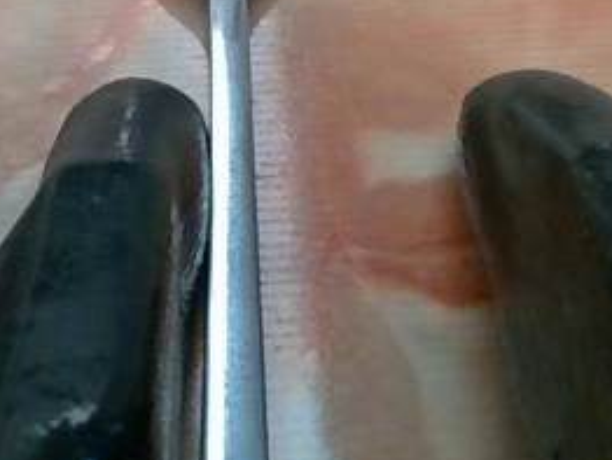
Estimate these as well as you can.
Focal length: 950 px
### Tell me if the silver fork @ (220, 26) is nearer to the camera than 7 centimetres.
no

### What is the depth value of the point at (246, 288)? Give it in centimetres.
approximately 9.7 centimetres

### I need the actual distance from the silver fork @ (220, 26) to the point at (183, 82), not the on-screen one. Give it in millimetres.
approximately 9 millimetres

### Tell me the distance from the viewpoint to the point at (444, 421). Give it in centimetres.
approximately 9.5 centimetres

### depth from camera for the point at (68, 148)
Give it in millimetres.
approximately 90 millimetres

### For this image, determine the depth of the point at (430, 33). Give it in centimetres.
approximately 11.9 centimetres

